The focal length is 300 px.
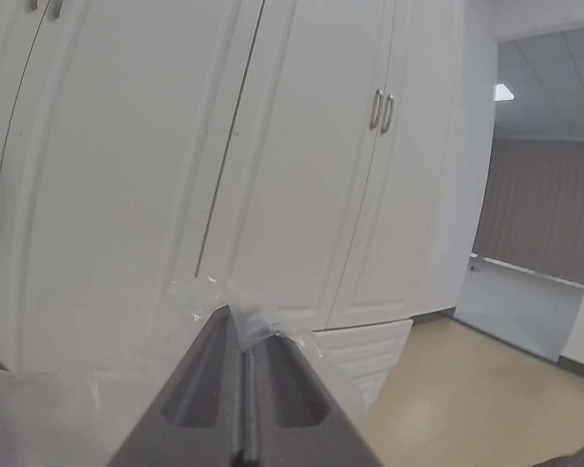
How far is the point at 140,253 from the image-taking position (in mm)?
530

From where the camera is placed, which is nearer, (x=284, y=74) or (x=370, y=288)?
(x=284, y=74)

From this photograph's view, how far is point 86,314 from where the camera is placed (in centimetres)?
50.8

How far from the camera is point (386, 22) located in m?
0.690

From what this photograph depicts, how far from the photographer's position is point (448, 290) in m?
2.385

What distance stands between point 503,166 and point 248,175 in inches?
274.72

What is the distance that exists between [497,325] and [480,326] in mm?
236

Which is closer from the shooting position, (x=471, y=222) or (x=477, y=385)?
(x=477, y=385)

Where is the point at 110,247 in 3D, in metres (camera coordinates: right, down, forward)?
(-0.327, 0.039, 0.497)

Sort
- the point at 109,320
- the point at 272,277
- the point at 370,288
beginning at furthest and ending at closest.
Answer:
1. the point at 370,288
2. the point at 272,277
3. the point at 109,320

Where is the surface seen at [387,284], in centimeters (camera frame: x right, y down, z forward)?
(29.3, 16.1, 95.0)

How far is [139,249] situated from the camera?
52.7cm

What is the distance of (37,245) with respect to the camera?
424 millimetres

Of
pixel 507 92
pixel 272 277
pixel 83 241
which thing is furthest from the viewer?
pixel 507 92

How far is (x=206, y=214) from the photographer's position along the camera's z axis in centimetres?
57.8

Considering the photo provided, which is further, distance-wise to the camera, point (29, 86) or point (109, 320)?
point (109, 320)

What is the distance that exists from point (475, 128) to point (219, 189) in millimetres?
2319

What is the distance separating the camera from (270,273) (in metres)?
0.701

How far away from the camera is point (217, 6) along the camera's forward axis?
0.460 m

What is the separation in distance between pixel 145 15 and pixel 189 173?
0.310m

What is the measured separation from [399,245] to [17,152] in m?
0.979

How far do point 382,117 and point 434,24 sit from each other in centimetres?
43.5

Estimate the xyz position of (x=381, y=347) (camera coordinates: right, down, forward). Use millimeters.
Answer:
(302, 385, 1013)
